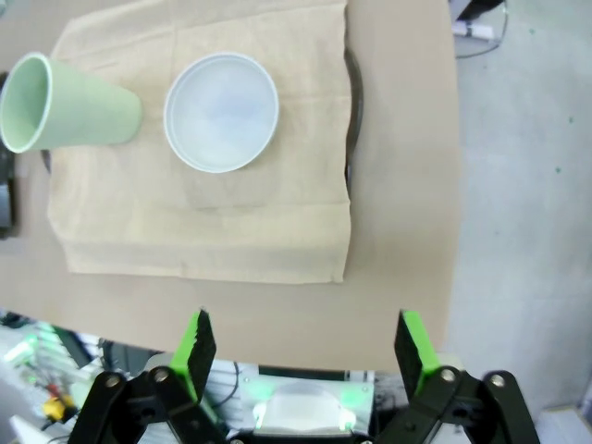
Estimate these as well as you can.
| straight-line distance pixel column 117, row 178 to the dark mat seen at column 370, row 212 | no dark mat in this image |
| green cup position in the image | column 65, row 103 |
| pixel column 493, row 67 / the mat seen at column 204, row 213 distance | 131 cm |
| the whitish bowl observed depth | 34 cm |
